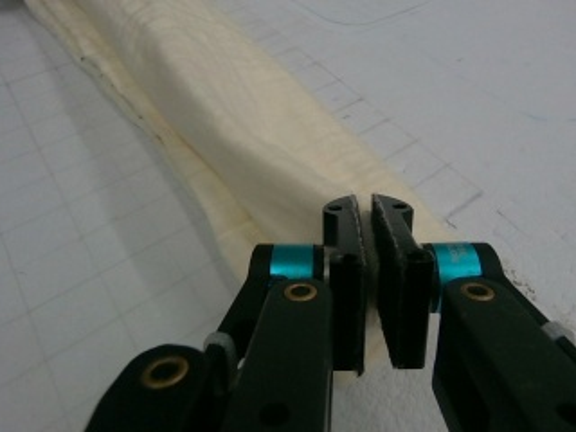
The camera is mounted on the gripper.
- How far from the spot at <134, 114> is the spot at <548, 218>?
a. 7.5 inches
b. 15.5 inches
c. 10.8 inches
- a
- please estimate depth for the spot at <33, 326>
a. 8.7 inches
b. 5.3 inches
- b
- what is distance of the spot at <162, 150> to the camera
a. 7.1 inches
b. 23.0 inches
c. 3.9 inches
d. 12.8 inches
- a
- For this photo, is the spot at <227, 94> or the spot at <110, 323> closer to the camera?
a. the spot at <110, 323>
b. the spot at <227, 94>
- a
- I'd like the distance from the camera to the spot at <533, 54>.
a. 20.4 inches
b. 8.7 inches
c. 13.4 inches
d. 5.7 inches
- b
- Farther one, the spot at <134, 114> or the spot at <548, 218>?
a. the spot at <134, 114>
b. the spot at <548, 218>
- a
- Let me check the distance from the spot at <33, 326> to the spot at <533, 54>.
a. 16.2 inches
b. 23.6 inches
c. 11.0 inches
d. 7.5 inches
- c
